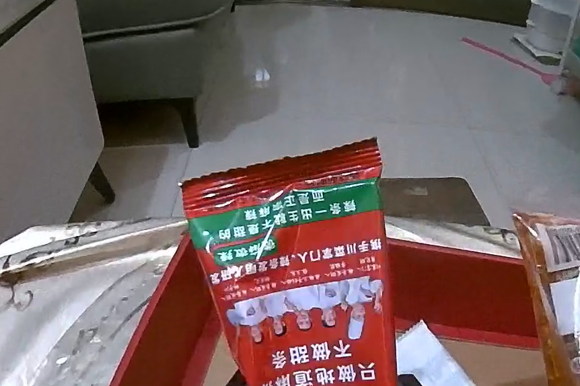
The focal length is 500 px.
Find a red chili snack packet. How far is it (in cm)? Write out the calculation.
Pixel: (289, 235)
Edge pixels: (233, 354), (393, 332)
Apparent size = sqrt((393 - 233)^2 + (354 - 332)^2) = 162 px
Physical size ≈ 4.6 cm
Depth = focal length * physical size / apparent size = 500 * 4.6 / 162 = 14.2 cm
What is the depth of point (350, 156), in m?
0.14
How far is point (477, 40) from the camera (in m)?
1.47
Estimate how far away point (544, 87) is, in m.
1.25
